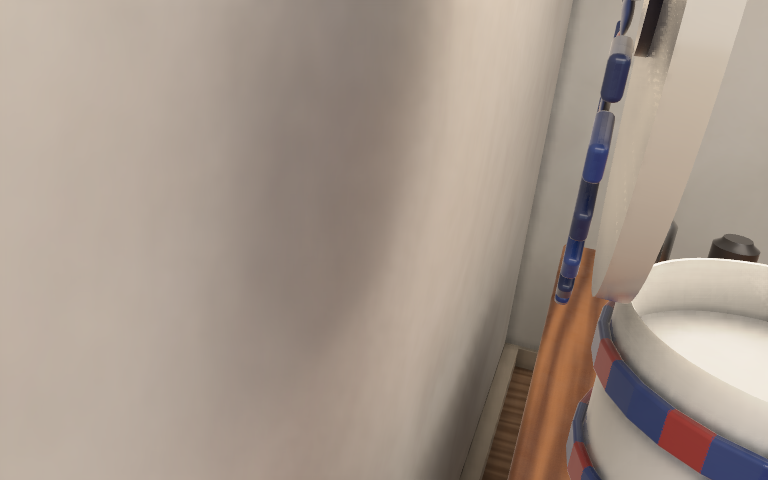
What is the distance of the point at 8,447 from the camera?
22.8cm

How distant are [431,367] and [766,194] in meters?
1.84

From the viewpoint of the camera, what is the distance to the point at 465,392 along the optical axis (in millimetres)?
1708

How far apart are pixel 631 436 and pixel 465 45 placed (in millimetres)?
506

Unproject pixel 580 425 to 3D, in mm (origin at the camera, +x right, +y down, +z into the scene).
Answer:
(146, 138, 517)

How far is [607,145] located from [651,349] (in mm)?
200

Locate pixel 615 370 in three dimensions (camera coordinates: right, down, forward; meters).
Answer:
(0.146, 0.082, 0.439)

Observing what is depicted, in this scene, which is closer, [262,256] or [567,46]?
[262,256]

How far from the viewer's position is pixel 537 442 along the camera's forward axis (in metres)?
1.04

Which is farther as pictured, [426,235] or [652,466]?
[426,235]

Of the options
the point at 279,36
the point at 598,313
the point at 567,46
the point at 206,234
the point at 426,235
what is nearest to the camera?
the point at 206,234

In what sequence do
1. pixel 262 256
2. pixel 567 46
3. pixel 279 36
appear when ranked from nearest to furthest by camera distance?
1. pixel 279 36
2. pixel 262 256
3. pixel 567 46

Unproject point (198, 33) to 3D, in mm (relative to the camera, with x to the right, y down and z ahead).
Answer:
(-75, -84, 282)

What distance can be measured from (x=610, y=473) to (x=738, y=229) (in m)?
2.29

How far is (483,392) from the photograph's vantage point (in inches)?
91.10

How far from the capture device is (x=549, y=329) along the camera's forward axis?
1370 mm

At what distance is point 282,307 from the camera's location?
43.3 cm

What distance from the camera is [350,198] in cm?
51.6

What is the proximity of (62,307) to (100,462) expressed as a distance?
0.258 ft

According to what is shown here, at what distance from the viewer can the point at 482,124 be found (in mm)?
1047

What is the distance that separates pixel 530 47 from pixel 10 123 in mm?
1358

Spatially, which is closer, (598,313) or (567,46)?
(598,313)

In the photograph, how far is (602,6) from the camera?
2.35m
